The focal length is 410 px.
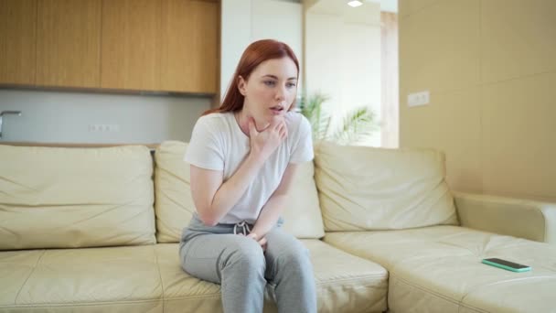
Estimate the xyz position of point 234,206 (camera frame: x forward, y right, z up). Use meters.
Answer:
(1.32, -0.14, -0.16)

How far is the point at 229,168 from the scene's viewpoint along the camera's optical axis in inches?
51.3

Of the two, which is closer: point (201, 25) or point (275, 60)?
point (275, 60)

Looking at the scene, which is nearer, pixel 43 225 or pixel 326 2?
pixel 43 225

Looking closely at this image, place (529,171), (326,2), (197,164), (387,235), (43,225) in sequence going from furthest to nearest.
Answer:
(326,2) → (529,171) → (387,235) → (43,225) → (197,164)

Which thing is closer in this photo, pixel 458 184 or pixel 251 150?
pixel 251 150

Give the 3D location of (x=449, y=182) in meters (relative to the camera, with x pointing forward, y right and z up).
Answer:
(3.08, 1.28, -0.20)

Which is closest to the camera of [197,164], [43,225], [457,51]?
[197,164]

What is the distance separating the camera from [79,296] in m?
1.11

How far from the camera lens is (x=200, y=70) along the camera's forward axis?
4.70 meters

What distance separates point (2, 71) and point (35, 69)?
0.95 ft

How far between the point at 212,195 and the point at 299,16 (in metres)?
4.14

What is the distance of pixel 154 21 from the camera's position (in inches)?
178

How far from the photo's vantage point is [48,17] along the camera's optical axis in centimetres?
420

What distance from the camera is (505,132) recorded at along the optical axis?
2578 mm

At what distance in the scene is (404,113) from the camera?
3500mm

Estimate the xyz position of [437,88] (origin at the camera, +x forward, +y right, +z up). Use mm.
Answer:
(3115, 1210, 516)

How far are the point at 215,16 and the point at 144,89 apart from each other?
1.18 metres

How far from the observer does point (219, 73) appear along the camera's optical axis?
4.59 m

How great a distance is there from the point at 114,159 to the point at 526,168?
229cm

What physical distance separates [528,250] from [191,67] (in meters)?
3.90

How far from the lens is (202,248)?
1192 mm

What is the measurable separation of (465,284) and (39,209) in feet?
4.87
